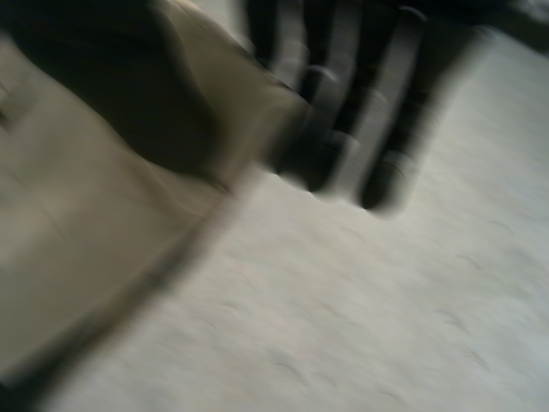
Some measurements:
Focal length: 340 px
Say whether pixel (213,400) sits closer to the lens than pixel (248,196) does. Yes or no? yes
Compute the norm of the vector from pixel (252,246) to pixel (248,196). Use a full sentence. Measured point to point, pixel (252,246) and pixel (248,196) are 109 mm apart.
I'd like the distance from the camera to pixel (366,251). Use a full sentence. Pixel (366,251) has a depth from the camera of 675 mm.
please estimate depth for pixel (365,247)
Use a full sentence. The range from the camera to pixel (365,247) is 677 mm.
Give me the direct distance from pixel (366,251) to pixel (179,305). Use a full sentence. Between pixel (366,251) and pixel (179,305), the distance is 371 mm.
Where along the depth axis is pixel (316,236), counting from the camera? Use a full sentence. Looking through the camera, pixel (316,236) is about 673 mm away.
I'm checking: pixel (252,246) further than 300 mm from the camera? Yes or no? yes
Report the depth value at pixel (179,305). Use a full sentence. Pixel (179,305) lies at roughly 580 mm from the camera.
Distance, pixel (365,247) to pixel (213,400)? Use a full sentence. The distance of pixel (365,247) from pixel (213,400) is about 385 mm.
